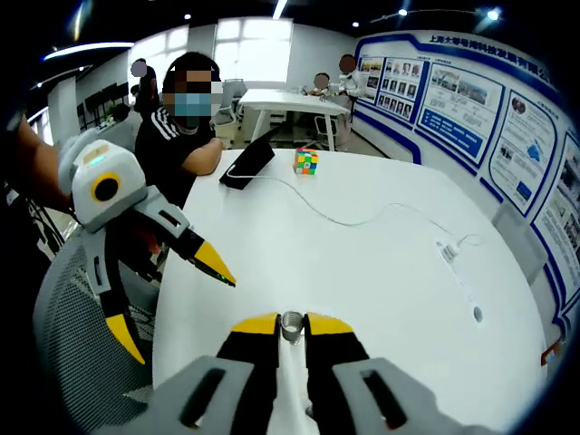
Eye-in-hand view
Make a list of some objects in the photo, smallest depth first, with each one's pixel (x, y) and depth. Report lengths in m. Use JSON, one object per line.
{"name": "white table", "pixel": [387, 277], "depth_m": 0.296}
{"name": "colorful rubik's cube", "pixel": [305, 162], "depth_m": 0.496}
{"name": "black tablet", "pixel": [259, 152], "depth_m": 0.507}
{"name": "white table", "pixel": [264, 101], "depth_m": 1.599}
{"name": "white office chair", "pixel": [319, 120], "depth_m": 1.994}
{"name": "blue white wall poster", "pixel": [400, 84], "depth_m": 2.046}
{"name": "blue white wall poster", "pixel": [370, 69], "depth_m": 2.611}

